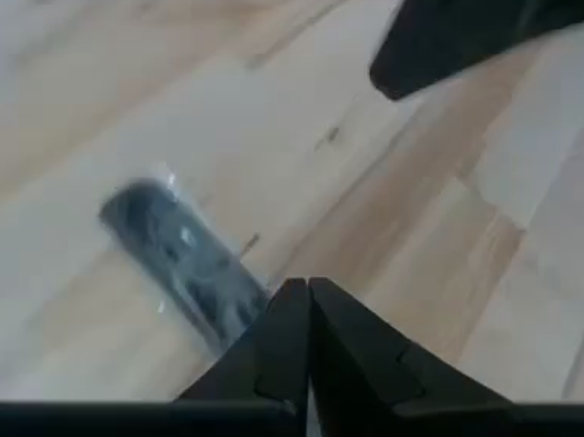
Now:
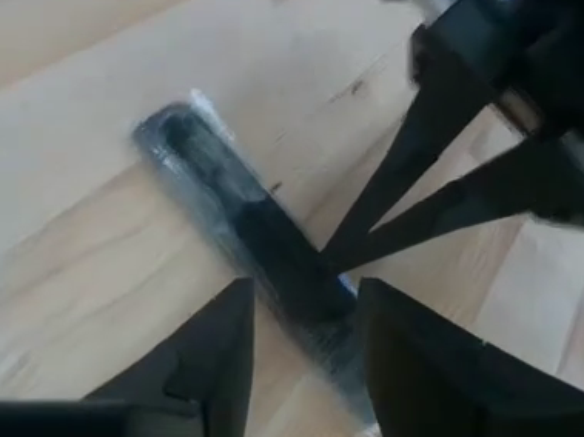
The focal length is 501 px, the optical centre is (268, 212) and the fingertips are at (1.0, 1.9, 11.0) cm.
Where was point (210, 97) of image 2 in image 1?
[174, 170]
